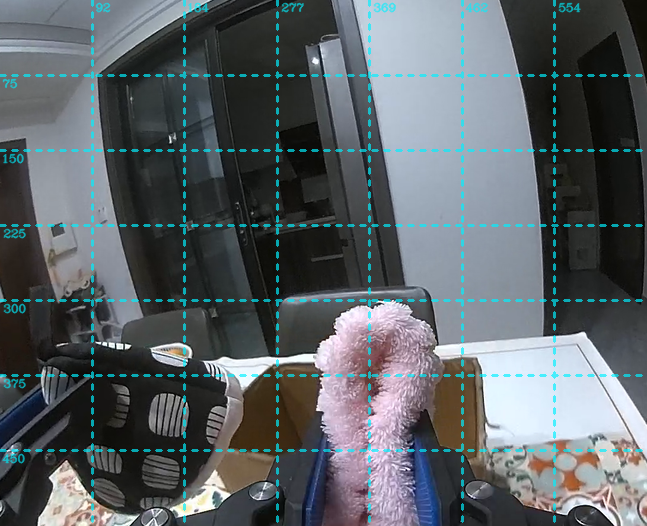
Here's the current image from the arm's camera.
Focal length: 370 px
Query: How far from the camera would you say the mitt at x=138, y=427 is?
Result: Roughly 0.12 metres from the viewpoint.
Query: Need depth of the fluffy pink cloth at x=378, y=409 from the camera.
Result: Close to 0.10 metres.
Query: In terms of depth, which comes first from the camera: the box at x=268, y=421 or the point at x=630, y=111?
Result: The box at x=268, y=421, by the look of it.
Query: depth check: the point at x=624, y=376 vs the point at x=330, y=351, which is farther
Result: the point at x=624, y=376
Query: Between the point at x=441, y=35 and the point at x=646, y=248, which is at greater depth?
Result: the point at x=646, y=248
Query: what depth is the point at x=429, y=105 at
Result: That's 1.28 metres.
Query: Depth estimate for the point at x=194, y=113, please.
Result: Somewhere near 1.72 metres.
